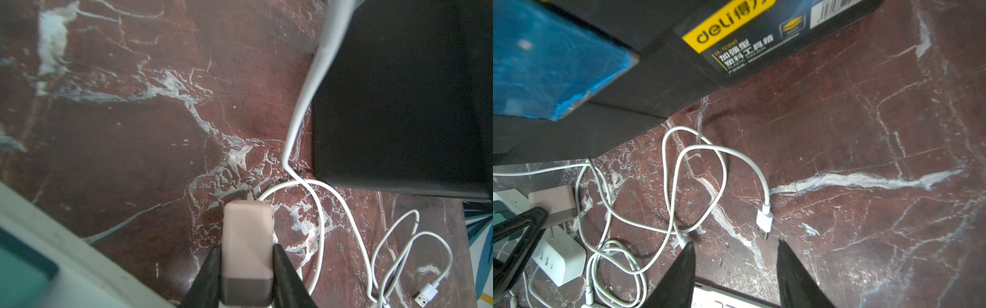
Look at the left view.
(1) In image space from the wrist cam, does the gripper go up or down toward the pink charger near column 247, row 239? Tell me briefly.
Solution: In the picture, up.
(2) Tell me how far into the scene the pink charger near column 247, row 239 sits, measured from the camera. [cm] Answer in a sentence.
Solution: It's about 8.5 cm away.
